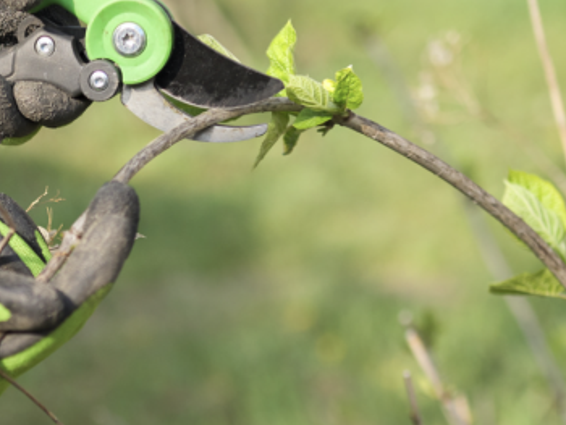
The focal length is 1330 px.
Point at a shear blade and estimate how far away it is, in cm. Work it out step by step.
Location: (175, 117)
Endpoints: (120, 96), (262, 136)
Size in pixels = √((262 - 120)² + (136 - 96)²) = 148 px
Real size ≈ 8.0 cm
Distance from the camera = focal length · real size / size in pixels = 1330 · 8.0 / 148 = 71.9 cm
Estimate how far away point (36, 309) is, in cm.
55.3
